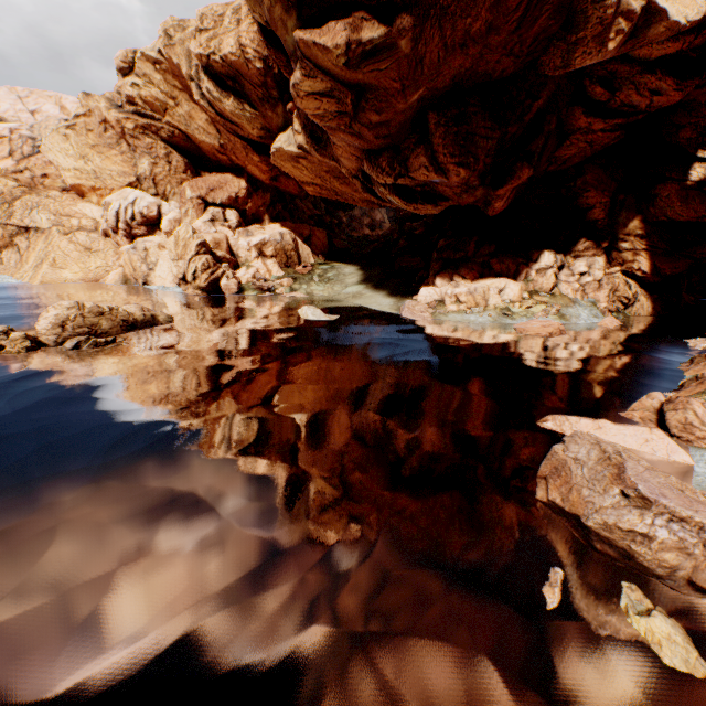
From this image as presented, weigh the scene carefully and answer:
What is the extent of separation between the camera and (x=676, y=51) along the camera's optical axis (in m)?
24.8

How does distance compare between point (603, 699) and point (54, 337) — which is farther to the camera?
point (54, 337)

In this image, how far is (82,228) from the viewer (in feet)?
188

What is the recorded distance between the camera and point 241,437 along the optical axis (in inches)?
519

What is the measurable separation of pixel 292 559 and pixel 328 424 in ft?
21.1

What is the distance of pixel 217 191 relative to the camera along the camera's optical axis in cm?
5219

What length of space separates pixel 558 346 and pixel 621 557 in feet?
69.5

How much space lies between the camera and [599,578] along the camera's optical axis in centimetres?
804

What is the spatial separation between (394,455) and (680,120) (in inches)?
1852

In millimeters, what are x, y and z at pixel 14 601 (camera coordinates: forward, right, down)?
(7160, -6858, 5046)

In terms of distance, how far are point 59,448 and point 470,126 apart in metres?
33.6

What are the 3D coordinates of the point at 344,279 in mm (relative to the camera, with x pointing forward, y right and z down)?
(50438, -1182, -10482)

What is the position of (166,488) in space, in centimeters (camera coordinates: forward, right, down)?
(1044, -553, 400)

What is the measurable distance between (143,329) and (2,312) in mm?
15926

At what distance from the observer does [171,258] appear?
1778 inches

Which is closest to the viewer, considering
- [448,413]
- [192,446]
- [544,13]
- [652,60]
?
[192,446]

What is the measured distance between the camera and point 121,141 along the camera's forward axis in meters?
57.0

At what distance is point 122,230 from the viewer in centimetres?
5428

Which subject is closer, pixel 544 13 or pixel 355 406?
pixel 355 406

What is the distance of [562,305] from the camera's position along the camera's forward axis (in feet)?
122

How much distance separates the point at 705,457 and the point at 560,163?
117 feet

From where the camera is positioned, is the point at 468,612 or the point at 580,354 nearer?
the point at 468,612

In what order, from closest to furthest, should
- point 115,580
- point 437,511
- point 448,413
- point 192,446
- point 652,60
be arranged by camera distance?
point 115,580 < point 437,511 < point 192,446 < point 448,413 < point 652,60
